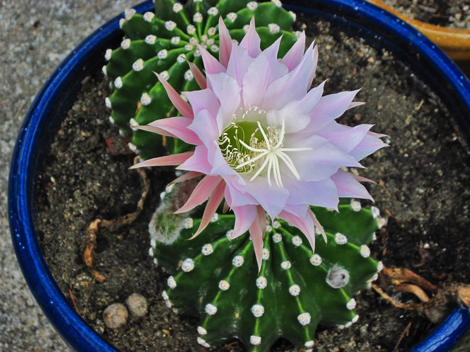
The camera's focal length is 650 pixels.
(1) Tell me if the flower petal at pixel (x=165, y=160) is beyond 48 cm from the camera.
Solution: No
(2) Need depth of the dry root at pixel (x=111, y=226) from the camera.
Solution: It's 36.4 cm away.
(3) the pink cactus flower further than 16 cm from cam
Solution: Yes
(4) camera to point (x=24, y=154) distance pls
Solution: Depth: 34.7 cm.
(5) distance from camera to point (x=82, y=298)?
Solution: Approximately 34.5 cm.
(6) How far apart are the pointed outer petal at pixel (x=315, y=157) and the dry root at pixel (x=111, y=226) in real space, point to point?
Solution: Around 15.8 cm, point to point.
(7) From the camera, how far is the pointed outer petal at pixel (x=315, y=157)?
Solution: About 24.8 cm from the camera.
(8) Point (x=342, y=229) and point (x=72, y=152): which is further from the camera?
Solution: The more distant is point (x=72, y=152).
